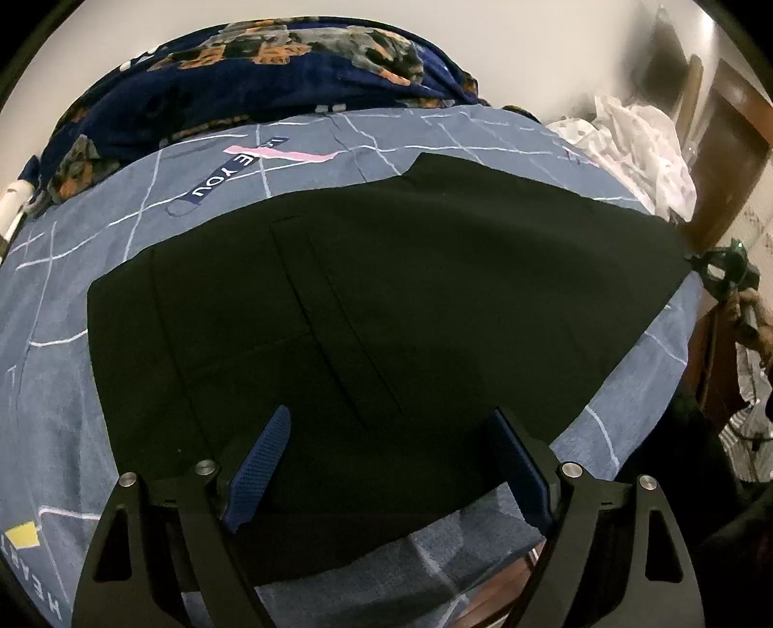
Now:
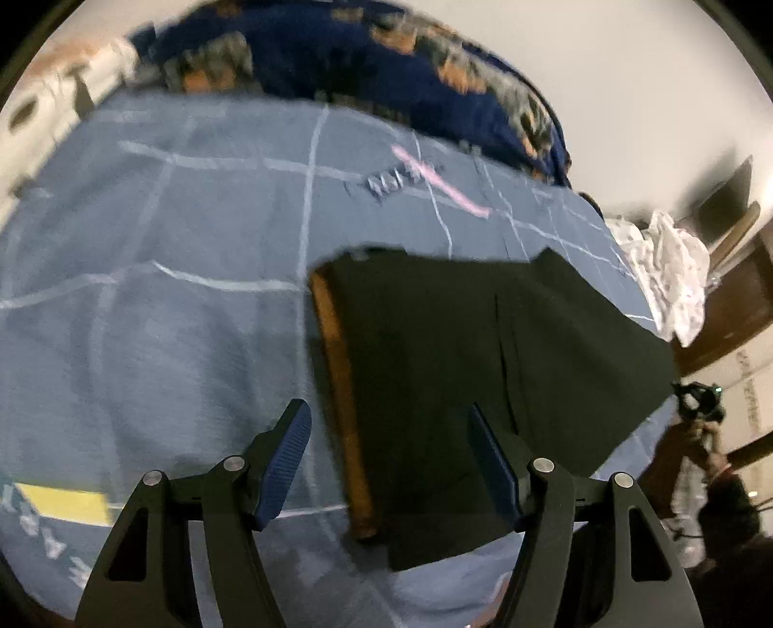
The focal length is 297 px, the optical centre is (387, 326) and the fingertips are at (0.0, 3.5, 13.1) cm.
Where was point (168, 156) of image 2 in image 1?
[47, 259]
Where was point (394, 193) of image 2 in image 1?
[217, 186]
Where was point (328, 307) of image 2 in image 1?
[93, 321]
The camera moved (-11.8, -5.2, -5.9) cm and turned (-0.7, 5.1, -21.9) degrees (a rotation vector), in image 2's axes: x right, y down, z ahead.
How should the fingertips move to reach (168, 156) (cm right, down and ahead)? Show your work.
Match in image 1: (47, 259)
Lens distortion: too large to triangulate
Depth by eye ≈ 16.1 cm
Right of the camera ≈ -17.8 cm
Down from the camera ≈ -13.8 cm
From the fingertips = (right, down, depth) - fingertips = (-17.8, -13.8, 16.1) - (0.0, 3.5, 13.1) = (-17.8, -17.3, 3.0) cm
Between the fingers? no
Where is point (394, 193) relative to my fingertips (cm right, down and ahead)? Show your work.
Match in image 1: (217, 186)
Lens distortion: too large to triangulate
Depth by eye ≈ 25.3 cm
Right of the camera ≈ 0.7 cm
Down from the camera ≈ -12.2 cm
From the fingertips = (right, down, depth) - fingertips = (0.7, -12.2, 25.3) - (0.0, 3.5, 13.1) = (0.7, -15.7, 12.2) cm
Between the fingers? no
